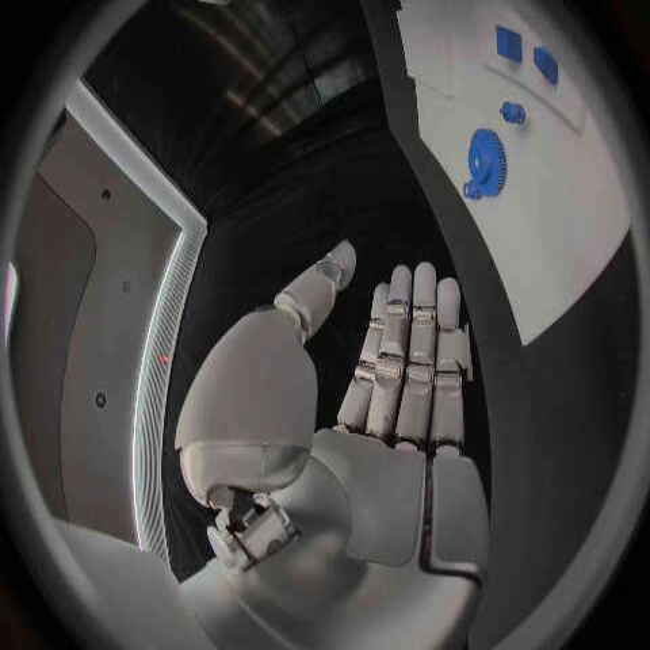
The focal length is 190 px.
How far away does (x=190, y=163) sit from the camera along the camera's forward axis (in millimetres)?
1038

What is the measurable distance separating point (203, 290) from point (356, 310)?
1128 millimetres

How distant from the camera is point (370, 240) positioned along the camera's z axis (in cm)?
72.9

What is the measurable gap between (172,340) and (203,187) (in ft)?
3.540

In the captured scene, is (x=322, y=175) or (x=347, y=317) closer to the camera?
(x=347, y=317)

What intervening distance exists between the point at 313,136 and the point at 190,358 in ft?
4.775

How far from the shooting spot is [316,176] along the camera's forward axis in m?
1.004

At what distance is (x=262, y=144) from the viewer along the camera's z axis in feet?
3.369

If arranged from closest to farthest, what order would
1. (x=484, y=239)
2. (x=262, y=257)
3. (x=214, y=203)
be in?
(x=484, y=239), (x=262, y=257), (x=214, y=203)

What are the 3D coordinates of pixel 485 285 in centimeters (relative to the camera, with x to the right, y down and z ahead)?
(22.3, -4.5, 19.9)

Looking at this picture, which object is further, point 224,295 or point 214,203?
point 214,203

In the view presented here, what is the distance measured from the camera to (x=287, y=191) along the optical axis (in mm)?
1071

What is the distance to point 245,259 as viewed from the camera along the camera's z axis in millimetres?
1035

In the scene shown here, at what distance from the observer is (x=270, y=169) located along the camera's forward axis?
119.3cm

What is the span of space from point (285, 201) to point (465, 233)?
3.548 feet

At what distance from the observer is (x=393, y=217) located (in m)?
0.716

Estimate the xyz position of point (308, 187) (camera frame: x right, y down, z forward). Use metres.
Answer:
(-0.114, -0.669, 1.000)
